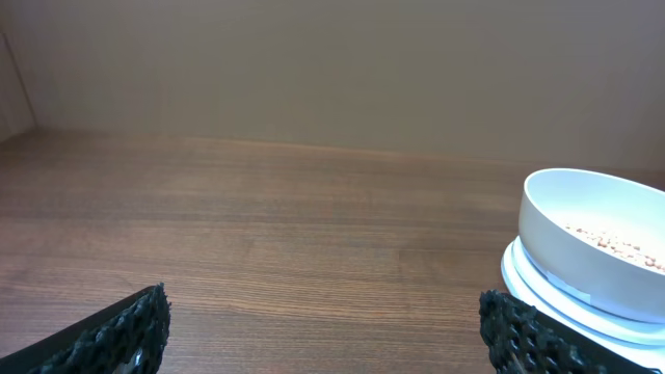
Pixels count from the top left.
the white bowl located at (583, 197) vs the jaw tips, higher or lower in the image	higher
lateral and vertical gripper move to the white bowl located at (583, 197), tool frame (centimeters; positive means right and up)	[+27, -10]
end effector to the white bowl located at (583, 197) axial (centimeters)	25
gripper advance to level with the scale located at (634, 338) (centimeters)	11
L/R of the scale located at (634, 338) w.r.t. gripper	right
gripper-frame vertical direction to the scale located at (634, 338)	down
